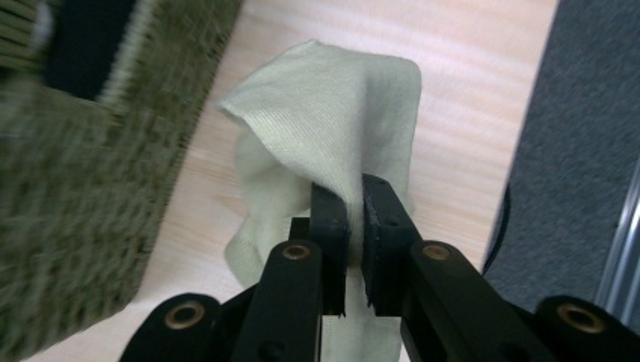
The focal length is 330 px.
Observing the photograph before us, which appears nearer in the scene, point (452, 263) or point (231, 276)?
point (452, 263)

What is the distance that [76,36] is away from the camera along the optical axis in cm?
17.2

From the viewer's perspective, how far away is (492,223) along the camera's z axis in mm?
172

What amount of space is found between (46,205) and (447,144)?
6.73 inches

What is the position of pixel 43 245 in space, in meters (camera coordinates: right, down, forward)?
(-0.087, 0.020, 0.102)

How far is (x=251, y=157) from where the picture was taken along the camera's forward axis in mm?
172

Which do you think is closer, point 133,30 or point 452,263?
point 452,263

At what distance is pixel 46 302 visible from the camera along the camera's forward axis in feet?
0.37

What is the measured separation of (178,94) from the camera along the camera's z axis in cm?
14.9

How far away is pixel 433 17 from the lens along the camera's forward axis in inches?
6.98

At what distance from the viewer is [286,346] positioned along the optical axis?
0.156ft

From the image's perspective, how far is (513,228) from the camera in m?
0.80

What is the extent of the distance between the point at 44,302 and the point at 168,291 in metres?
0.07

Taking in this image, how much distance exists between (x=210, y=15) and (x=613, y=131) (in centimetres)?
99.9

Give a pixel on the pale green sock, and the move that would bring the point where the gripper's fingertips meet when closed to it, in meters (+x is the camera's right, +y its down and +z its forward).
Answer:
(332, 142), offset (-0.005, -0.016, -0.029)

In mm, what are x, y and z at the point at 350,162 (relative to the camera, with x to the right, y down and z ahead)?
(8, -5, 87)

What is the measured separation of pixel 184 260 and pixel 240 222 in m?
0.04
